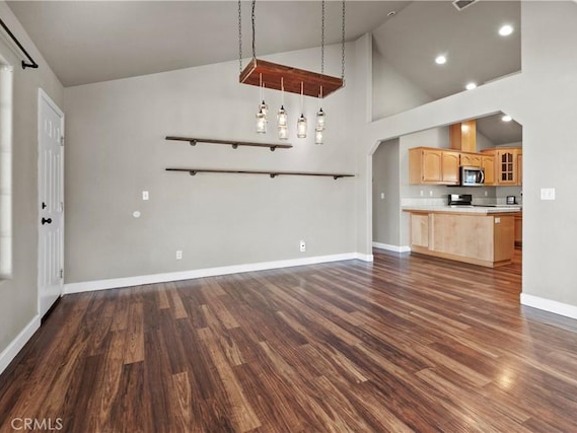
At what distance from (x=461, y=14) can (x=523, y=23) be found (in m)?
1.93

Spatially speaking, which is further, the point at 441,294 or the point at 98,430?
the point at 441,294

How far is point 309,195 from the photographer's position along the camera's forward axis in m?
5.31

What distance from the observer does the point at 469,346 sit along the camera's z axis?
235 cm

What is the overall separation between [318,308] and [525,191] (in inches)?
100

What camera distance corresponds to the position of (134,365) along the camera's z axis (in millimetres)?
2190

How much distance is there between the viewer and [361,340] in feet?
8.17

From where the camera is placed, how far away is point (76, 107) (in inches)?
151

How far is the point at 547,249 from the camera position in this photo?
3.09 metres

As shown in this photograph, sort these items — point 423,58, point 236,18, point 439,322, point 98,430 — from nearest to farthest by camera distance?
point 98,430, point 439,322, point 236,18, point 423,58

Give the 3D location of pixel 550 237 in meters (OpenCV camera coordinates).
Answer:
(2.64, 0.21, 3.05)

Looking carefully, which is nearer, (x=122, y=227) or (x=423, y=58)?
(x=122, y=227)

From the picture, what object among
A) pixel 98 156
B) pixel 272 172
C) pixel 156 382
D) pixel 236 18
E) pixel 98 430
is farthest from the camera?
pixel 272 172

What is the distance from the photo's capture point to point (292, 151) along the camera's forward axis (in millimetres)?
5137

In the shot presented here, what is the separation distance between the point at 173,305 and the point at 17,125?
209cm

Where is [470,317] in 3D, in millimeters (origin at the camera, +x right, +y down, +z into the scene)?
(1726, 962, 2895)

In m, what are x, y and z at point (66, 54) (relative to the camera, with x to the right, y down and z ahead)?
(-2.07, -1.52, 2.97)

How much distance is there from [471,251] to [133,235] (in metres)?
5.33

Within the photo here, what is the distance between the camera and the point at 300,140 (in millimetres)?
5203

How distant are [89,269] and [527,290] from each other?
5086 mm

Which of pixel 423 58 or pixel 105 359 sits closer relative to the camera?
pixel 105 359

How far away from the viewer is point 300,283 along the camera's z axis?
418cm

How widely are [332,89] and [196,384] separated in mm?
2960
